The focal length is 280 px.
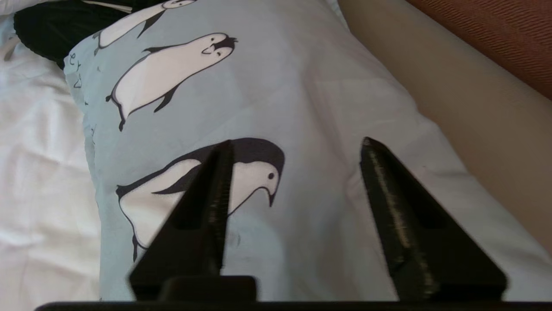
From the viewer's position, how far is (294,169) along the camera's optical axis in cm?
15.8

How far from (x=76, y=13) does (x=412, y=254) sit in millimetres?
574

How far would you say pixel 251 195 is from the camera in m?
0.156

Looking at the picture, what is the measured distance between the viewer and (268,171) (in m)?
0.161

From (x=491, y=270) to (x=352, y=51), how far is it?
0.779ft

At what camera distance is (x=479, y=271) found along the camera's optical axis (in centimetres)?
6.3

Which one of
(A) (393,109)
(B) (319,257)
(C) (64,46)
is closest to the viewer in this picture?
(B) (319,257)

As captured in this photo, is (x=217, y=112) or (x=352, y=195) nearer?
(x=352, y=195)

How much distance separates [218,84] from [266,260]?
0.457 feet

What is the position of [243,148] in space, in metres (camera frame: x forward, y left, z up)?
(0.175, 0.021, 0.005)

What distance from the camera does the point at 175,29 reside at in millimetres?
270

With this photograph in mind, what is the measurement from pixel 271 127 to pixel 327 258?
8.6cm

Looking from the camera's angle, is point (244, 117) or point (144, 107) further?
point (144, 107)

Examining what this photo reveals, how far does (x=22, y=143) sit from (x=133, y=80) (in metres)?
0.253

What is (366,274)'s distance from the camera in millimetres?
139

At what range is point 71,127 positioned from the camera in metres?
0.393

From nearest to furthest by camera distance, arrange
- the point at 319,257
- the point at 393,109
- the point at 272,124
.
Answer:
1. the point at 319,257
2. the point at 272,124
3. the point at 393,109

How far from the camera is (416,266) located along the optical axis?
0.068m

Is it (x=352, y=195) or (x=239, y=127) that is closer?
(x=352, y=195)

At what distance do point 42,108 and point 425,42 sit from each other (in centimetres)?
55.2

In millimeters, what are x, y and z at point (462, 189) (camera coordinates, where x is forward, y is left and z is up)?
(183, -123, -22)

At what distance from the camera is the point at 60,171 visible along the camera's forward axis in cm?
35.3

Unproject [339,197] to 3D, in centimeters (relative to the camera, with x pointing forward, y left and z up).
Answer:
(14.9, -3.3, -2.2)
